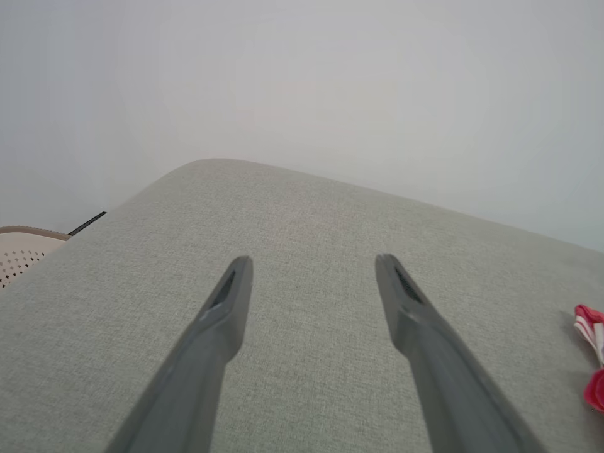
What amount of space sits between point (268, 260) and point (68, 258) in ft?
0.569

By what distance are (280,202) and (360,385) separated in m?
0.237

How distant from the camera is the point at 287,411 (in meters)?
0.197

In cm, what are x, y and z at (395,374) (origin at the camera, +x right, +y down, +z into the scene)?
(6.6, 10.6, 22.0)

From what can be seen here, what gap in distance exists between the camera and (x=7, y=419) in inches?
6.59

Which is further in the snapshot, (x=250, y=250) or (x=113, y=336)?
(x=250, y=250)

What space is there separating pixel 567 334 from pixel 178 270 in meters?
0.348

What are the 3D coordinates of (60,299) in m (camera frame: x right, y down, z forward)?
(-0.183, 0.055, 0.236)

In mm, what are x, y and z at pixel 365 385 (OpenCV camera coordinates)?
(44, 110, 213)

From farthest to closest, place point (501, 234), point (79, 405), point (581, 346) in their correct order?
point (501, 234)
point (581, 346)
point (79, 405)

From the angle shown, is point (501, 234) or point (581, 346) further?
point (501, 234)

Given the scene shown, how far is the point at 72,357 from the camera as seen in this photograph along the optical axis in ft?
0.659

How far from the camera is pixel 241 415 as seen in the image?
192 millimetres

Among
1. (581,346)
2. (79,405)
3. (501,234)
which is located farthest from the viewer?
(501,234)

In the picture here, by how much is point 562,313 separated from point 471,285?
0.087 metres

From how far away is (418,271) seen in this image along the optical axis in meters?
0.307

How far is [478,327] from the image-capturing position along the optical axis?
0.848ft

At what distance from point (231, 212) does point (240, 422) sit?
223mm

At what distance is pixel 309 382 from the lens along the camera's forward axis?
211mm

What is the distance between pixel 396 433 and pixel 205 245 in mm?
221

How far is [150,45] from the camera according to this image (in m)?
0.526

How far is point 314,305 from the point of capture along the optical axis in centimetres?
26.0

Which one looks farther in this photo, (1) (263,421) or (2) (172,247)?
(2) (172,247)
